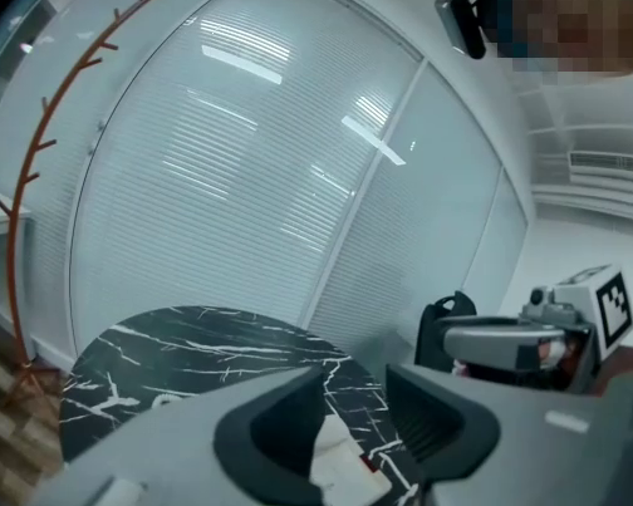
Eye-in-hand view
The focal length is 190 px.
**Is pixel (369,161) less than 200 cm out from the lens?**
yes

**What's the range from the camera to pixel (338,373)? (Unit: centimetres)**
57.0 cm

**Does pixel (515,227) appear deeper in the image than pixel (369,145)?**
yes

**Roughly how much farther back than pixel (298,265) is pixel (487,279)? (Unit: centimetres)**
58.1 cm

